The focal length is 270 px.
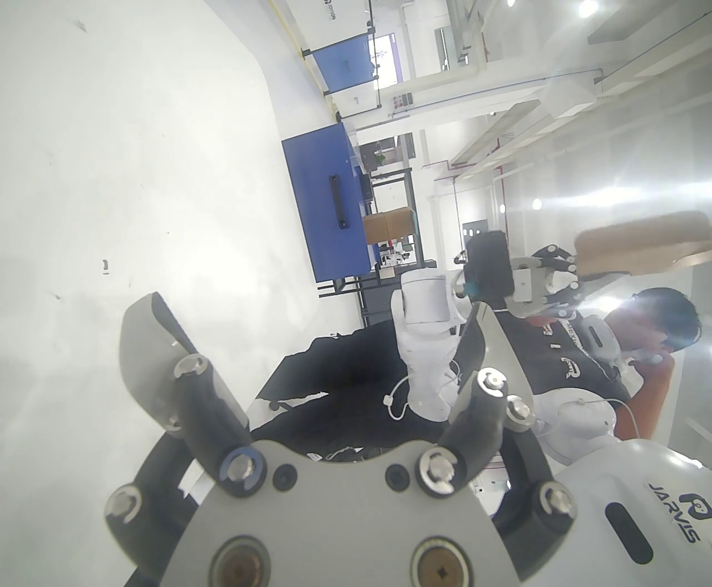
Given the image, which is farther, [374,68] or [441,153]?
[441,153]

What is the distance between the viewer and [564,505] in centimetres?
6.1

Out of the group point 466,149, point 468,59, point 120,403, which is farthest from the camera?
point 466,149

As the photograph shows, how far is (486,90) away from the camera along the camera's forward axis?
505.8 centimetres

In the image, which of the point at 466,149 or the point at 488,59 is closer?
the point at 488,59

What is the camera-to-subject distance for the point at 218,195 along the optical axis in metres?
0.360

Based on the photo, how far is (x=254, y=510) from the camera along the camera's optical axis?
0.172 feet

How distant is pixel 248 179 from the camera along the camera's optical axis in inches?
17.83

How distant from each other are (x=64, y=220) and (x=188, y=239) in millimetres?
120

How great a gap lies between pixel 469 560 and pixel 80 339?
0.239 meters

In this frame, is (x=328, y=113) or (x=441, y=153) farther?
(x=441, y=153)

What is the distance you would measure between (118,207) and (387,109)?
6.633 m

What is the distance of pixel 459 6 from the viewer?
4.443 m

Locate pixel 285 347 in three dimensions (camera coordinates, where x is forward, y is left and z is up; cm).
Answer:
(47.7, 10.9, -9.7)

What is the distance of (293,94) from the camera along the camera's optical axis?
10.489ft

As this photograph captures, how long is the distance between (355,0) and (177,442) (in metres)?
4.761

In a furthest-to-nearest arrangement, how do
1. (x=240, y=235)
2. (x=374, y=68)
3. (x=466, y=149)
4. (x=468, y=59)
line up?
(x=466, y=149) → (x=468, y=59) → (x=374, y=68) → (x=240, y=235)

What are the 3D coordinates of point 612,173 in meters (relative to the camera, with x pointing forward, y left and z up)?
(4.298, -4.658, 2.094)

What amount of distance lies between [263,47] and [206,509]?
3.543 metres

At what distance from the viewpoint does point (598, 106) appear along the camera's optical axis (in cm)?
440.5

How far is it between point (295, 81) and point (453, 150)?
5.286 meters

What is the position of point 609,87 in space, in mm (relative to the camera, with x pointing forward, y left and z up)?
(3976, -4466, 3491)

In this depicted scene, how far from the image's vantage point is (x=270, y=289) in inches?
18.15
